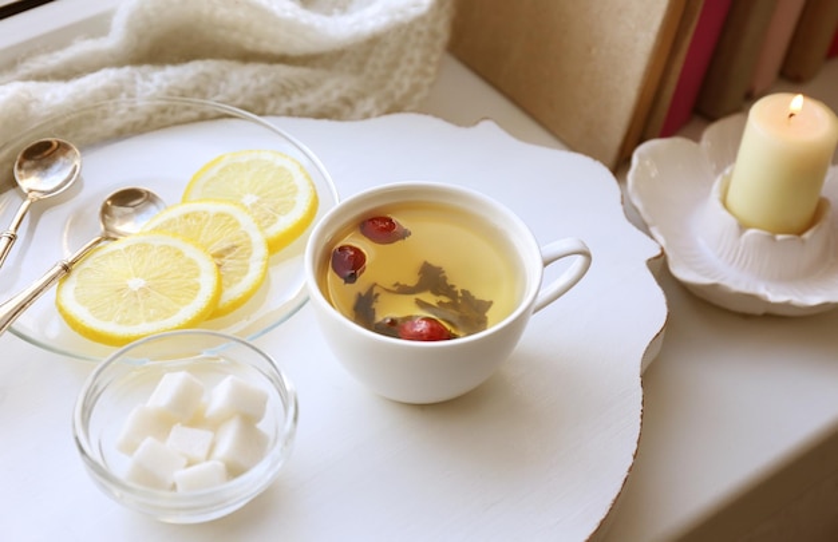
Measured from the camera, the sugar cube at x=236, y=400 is 23 in away.
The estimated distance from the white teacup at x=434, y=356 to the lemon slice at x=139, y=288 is 5 in.
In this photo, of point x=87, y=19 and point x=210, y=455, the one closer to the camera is point x=210, y=455.
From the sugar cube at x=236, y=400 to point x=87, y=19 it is 10 in.
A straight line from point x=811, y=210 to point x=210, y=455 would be 11 in long.
